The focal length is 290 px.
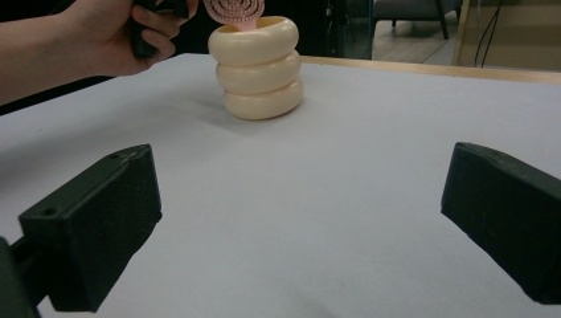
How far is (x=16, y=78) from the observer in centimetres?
28.2

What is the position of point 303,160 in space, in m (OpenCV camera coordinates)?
(0.021, 0.002, 0.261)

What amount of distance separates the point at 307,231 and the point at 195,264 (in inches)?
2.98

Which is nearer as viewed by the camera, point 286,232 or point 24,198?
point 286,232

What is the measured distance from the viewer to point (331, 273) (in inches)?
6.46

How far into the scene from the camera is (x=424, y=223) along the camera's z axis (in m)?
0.184

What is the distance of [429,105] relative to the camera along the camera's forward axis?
0.316 meters

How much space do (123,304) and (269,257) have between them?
0.089 meters

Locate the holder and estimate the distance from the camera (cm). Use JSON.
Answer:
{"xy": [258, 65], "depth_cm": 30.6}

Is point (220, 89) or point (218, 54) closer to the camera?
point (218, 54)

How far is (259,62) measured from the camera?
303 mm

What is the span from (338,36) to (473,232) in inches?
65.64

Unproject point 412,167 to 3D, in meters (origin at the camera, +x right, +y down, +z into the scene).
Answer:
(0.107, 0.007, 0.232)

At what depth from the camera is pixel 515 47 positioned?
1202mm

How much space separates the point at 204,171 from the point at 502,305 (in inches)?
9.02

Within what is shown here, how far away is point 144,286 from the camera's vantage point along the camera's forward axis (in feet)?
0.575

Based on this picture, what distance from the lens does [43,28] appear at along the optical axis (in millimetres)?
281

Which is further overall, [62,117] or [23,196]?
[62,117]
